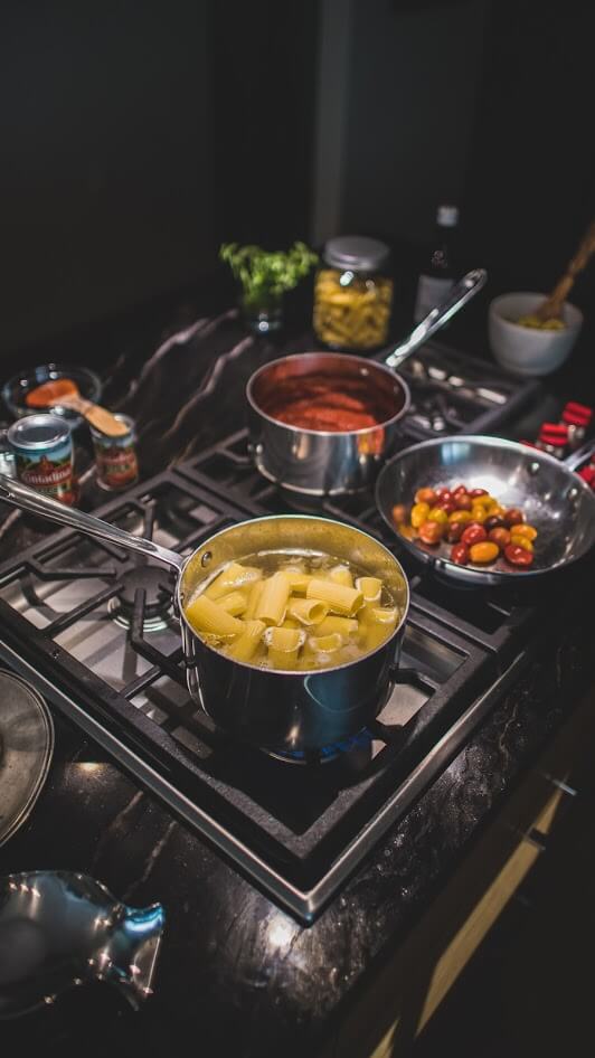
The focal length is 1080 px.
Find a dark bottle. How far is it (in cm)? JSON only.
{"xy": [437, 264], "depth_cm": 154.0}
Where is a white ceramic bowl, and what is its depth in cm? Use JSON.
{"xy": [529, 339], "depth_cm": 146.3}
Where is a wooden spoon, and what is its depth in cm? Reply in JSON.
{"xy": [75, 404], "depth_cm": 129.2}
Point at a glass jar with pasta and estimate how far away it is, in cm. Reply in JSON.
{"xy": [353, 294], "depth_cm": 147.1}
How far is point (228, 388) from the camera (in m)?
1.46
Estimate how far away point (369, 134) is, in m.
1.93
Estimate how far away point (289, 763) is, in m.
0.97
